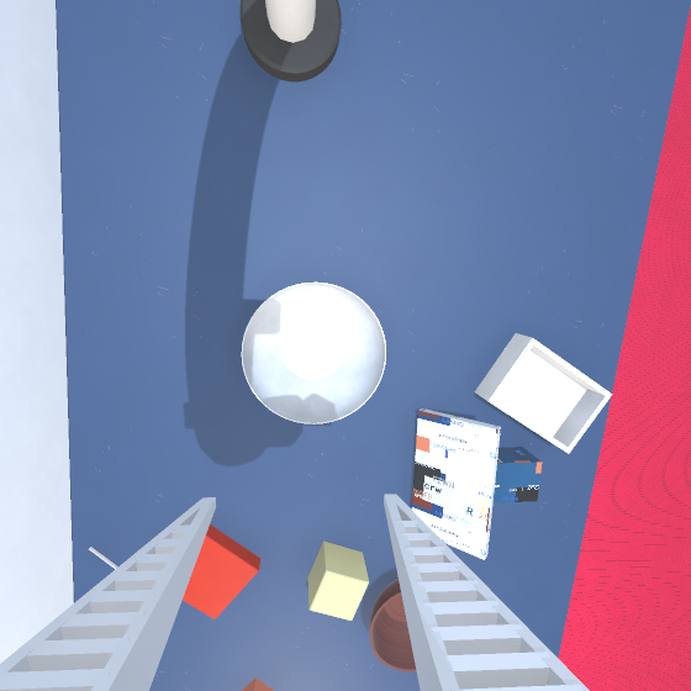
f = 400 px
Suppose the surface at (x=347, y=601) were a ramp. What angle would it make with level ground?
about 0°
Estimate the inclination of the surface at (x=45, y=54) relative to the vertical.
about 0°
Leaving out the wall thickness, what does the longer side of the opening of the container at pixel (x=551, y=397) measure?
about 0.107 m
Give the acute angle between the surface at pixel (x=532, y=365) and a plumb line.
about 90°
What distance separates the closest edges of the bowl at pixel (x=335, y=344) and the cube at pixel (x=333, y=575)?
about 0.163 m
